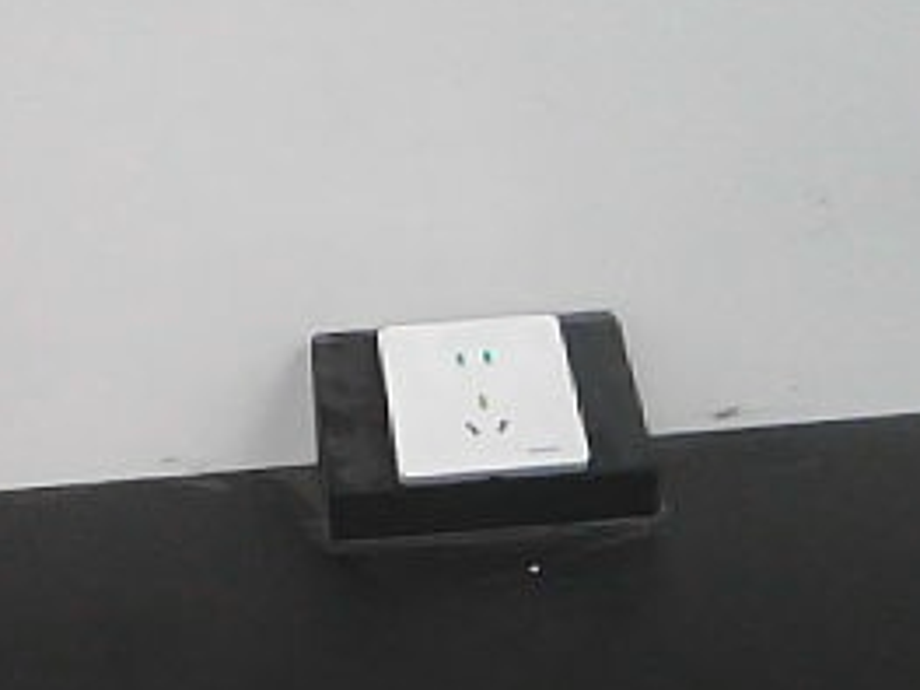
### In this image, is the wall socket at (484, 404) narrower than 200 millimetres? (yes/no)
yes

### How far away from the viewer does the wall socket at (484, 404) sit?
approximately 30.6 inches

